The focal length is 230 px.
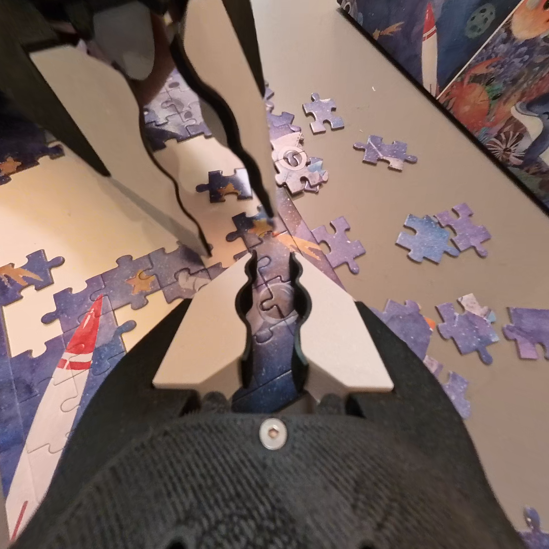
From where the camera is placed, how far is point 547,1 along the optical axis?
0.142m

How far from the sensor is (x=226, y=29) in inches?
3.90

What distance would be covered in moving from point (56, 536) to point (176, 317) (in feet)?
0.179

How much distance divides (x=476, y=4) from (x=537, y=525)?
0.324 meters

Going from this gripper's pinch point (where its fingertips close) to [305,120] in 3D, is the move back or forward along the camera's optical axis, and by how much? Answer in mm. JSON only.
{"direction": "forward", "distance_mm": 43}

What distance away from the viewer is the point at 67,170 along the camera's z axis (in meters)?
0.177

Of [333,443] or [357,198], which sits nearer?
[333,443]

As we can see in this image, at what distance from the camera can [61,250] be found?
16.0 cm

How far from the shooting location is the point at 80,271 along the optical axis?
156 mm

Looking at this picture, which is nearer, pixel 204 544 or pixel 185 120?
pixel 204 544

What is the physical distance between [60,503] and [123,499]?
14 millimetres

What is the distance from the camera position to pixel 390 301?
0.153 metres

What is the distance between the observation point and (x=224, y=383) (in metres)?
0.068

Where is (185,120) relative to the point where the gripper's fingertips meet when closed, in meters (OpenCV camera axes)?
(-0.074, -0.114, 0.040)

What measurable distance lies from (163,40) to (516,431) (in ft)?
0.934

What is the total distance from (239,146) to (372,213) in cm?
10.7

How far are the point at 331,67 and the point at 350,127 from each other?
2.79 inches

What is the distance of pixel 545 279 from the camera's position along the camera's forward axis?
15.8 centimetres

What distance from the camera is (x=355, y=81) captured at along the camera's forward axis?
208 mm

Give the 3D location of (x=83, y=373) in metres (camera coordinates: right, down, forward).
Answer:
(-0.114, 0.059, 0.137)

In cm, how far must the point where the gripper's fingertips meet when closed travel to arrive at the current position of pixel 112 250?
11.3

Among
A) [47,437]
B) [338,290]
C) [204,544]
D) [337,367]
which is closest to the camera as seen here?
[204,544]

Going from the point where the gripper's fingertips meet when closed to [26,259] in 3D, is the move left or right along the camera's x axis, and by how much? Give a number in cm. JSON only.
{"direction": "left", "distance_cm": 17.0}

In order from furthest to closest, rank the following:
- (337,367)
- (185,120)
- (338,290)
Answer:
(185,120) > (338,290) > (337,367)

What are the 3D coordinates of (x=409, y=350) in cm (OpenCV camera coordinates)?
(4.3, 2.4, 7.3)

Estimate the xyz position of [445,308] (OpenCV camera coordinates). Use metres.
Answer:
(0.113, 0.022, 0.151)

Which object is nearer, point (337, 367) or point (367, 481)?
point (367, 481)
